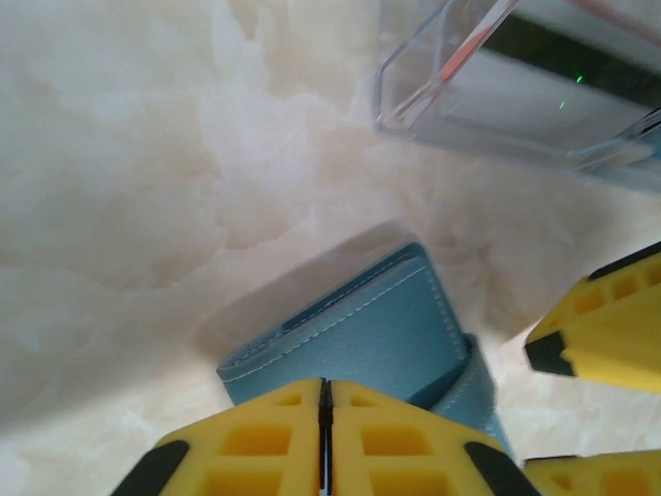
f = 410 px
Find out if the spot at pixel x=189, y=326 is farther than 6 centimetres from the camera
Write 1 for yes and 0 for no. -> 1
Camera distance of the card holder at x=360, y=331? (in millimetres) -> That's 120 millimetres.
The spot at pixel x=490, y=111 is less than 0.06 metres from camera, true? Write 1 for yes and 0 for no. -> 0
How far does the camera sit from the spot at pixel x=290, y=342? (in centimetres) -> 11 centimetres, roughly.
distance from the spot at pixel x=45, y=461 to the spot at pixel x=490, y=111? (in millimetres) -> roughly 167 millimetres
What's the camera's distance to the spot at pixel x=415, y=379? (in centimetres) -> Estimated at 13 centimetres.
